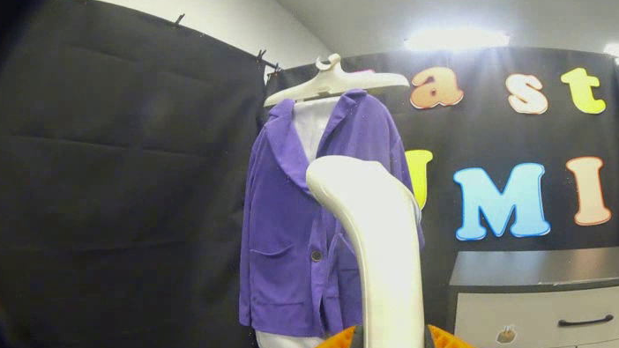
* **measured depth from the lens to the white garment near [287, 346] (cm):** 51
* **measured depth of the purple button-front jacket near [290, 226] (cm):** 59
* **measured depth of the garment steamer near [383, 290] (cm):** 12
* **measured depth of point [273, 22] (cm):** 227
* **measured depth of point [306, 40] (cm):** 276
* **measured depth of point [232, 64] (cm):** 137
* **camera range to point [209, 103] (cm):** 122
